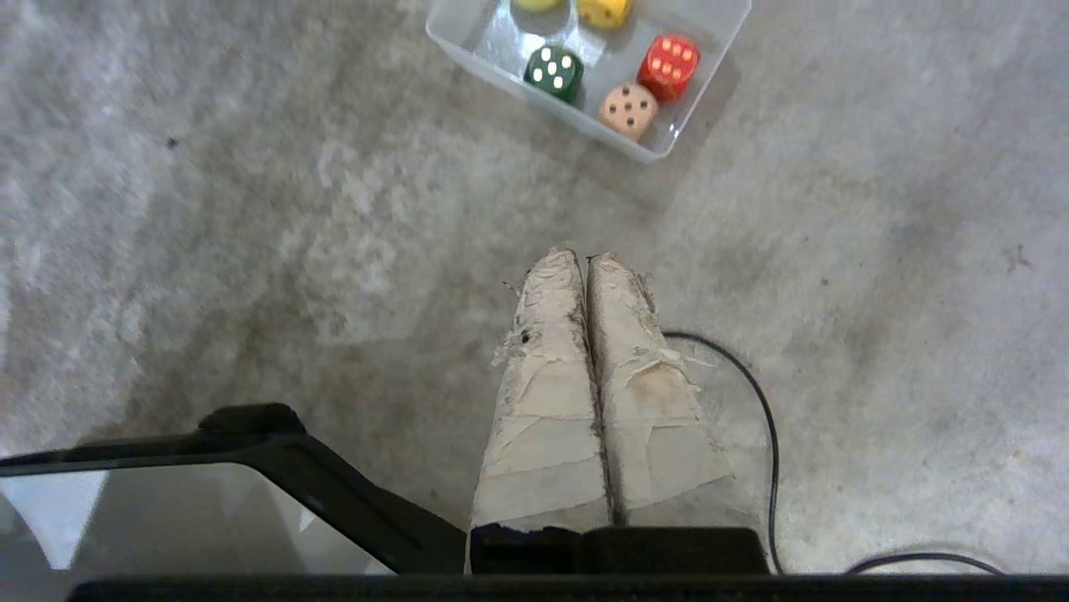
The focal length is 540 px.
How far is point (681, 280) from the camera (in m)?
0.57
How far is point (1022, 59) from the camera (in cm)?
55.1
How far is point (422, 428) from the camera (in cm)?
59.2
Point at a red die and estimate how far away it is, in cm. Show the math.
Location: (670, 63)
Edge pixels: (646, 55), (690, 79)
Span in the image = √((690 - 646)² + (79 - 55)²) = 50 px
Physical span ≈ 4.9 cm
Depth = focal length · physical span / span in the image = 540 · 4.9 / 50 = 52.9 cm
